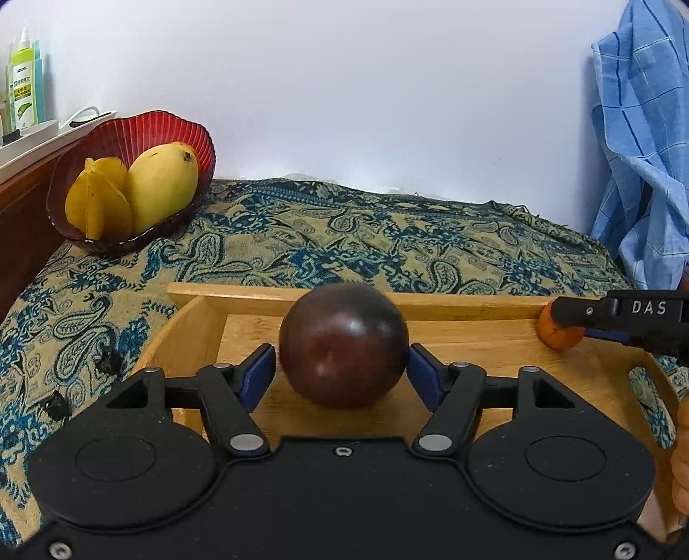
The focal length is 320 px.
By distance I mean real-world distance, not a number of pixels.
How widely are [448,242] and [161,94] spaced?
505 mm

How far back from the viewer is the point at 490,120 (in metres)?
0.472

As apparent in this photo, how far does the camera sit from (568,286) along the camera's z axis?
30.1 centimetres

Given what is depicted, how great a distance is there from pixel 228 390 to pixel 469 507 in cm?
6.8

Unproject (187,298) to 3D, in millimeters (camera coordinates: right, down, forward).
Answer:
(-102, 18, 195)

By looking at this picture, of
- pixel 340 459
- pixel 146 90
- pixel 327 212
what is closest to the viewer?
pixel 340 459

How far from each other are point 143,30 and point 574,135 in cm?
82.1

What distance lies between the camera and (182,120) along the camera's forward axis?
0.349 metres

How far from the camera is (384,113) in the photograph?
0.469 metres

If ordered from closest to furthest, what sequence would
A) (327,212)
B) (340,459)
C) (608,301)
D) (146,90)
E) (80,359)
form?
(340,459), (608,301), (80,359), (327,212), (146,90)

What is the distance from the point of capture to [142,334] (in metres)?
0.185

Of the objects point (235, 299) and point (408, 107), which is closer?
point (235, 299)

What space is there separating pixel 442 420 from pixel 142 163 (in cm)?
32.0

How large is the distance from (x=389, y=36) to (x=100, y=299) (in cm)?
50.7

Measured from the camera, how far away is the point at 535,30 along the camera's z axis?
0.364 meters

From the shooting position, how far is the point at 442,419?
0.069 meters

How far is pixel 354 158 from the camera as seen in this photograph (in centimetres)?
51.0

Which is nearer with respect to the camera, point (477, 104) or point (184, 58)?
point (184, 58)

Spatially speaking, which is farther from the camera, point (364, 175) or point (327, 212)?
point (364, 175)

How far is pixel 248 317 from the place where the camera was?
206mm

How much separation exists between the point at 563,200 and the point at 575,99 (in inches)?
8.83

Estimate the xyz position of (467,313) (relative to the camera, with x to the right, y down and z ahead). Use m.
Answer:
(0.091, 0.031, 0.221)

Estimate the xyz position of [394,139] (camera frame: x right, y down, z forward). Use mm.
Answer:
(85, -217, 493)
